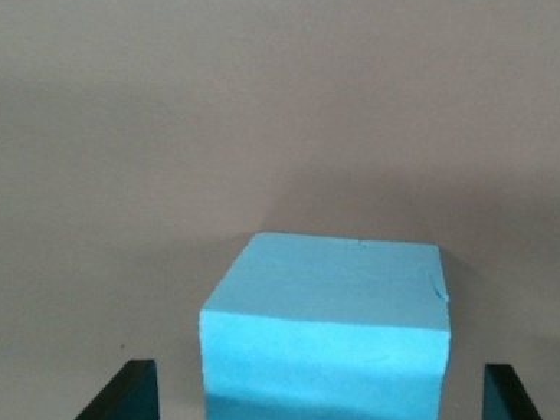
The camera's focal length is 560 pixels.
Does the robot need to move its hand up or down, as its camera sees things, to point at the blue block? Answer: up
How far is the blue block from where the picture was taken? Answer: 13.1 cm
